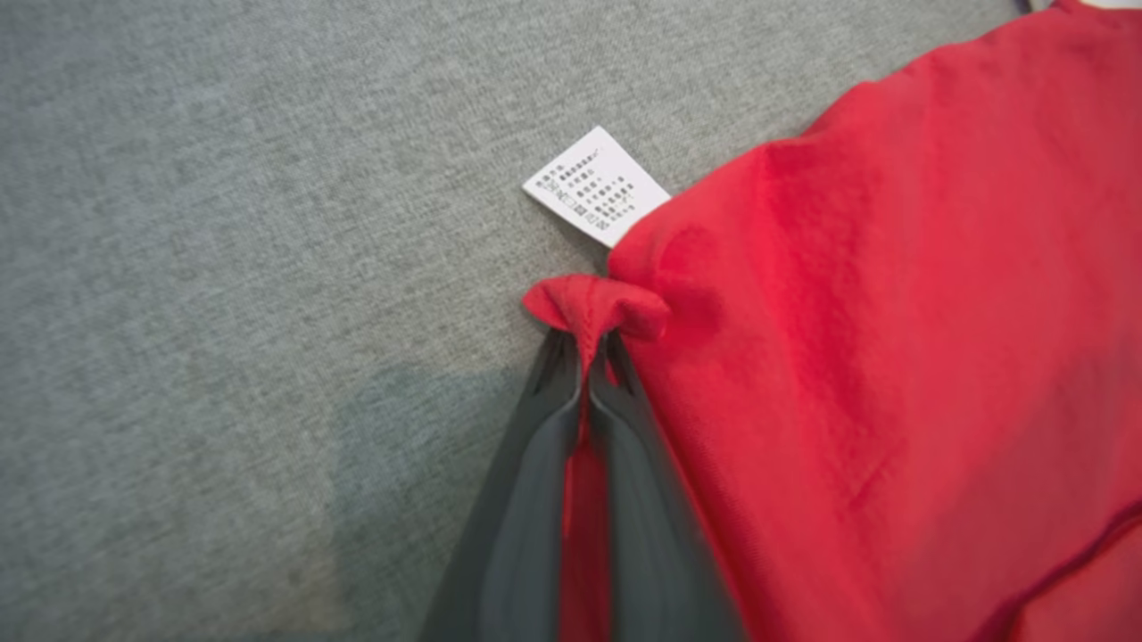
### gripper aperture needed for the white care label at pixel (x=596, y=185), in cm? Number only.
2.4

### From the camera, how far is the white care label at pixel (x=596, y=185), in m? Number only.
0.103

